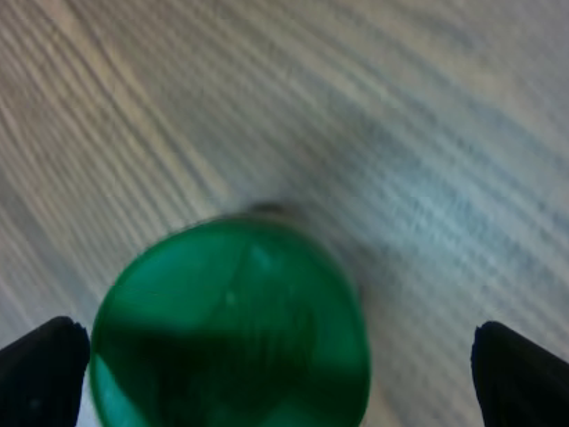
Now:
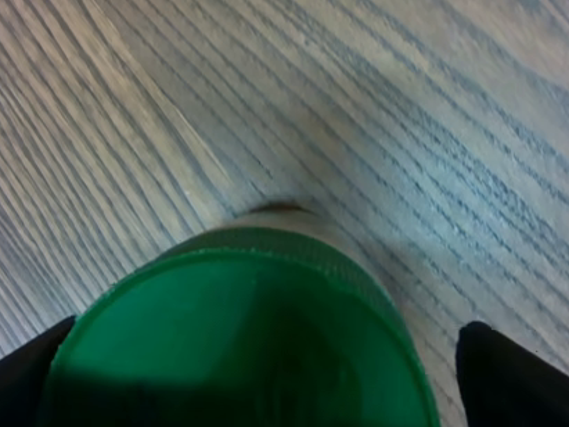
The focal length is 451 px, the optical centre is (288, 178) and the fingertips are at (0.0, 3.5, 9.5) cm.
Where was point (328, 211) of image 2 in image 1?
[309, 214]
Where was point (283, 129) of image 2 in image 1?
[269, 148]
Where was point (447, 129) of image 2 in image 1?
[404, 144]
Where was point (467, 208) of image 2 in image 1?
[422, 208]
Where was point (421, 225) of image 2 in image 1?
[385, 223]
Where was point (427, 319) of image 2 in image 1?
[392, 301]
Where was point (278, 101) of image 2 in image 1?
[266, 126]
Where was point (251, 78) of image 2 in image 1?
[242, 107]
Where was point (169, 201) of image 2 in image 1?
[177, 209]
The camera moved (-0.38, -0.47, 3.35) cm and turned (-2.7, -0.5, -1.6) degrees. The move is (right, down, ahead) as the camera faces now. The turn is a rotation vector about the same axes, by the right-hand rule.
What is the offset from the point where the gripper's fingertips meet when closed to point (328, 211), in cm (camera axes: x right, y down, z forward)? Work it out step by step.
In image 1: (309, 214)
Lens distortion: small
With the camera's turn undone = (309, 214) rotated by (2.7, 0.5, 1.6) degrees = (312, 193)
Parallax in y = 193 - 211 = -18 px
Pixels from centre = 193 - 178 = 15 px
Depth = (focal length × move down - pixels from centre × move ahead) / parallax = (451 × (-0.47) - 15 × 3.35) / (-18) = (-211.97 - 50.25) / (-18) = -262.22 / (-18) = 14.6 cm
Right of the camera = (x - centre x) × depth / focal length = (328 - 288) × 14.6 / 451 = 1.3 cm
Down from the camera = (y - centre y) × depth / focal length = (211 - 178) × 14.6 / 451 = 1.1 cm
From the fingertips = (right, down, depth) - fingertips = (1.3, 1.1, 14.6) - (0.0, 3.5, 9.5) = (1.3, -2.4, 5.1) cm
If I closed now, would that point be between the fingertips? no
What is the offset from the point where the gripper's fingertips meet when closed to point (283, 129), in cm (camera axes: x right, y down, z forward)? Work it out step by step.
In image 1: (269, 148)
Lens distortion: small
With the camera's turn undone = (269, 148) rotated by (2.7, 0.5, 1.6) degrees = (274, 126)
Parallax in x = 274 - 283 = -9 px, too small to triangulate
Depth by eye ≈ 15.5 cm
Right of the camera = (x - centre x) × depth / focal length = (283 - 288) × 15.5 / 451 = -0.2 cm
Down from the camera = (y - centre y) × depth / focal length = (129 - 178) × 15.5 / 451 = -1.7 cm
From the fingertips = (right, down, depth) - fingertips = (-0.2, -1.7, 15.5) - (0.0, 3.5, 9.5) = (-0.2, -5.2, 6.0) cm
If I closed now, would that point be between the fingertips? no
